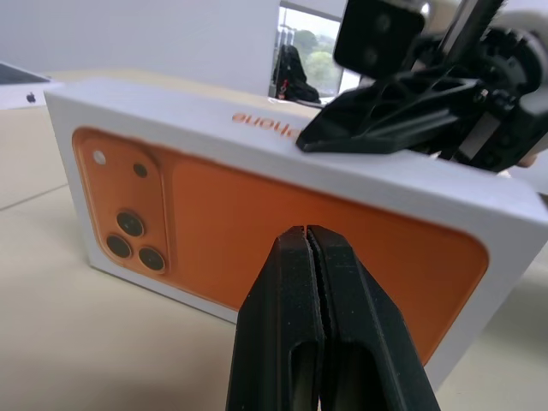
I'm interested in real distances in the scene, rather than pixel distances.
1. how far between the spot at (89,98) and the spot at (441,45)
A rough figure will do.
Roughly 0.15 m
2. What depth would a depth sensor at the camera report for the spot at (441,45)? A rough figure will do.
Roughly 0.14 m
3. From this vantage point, how far off is the spot at (326,394)? A rough figure will do.
Roughly 0.06 m
4. Pick the farther one: the spot at (139,166) or the spot at (501,287).
The spot at (139,166)
5. i need the depth for the spot at (157,231)
A rough figure will do.
Roughly 0.15 m
6. Give the depth of the spot at (185,123) relative to the camera. A rough figure will do.
Roughly 0.12 m
7. What's the distance to the spot at (89,98) from the camera position? A rough figure will do.
Roughly 0.13 m
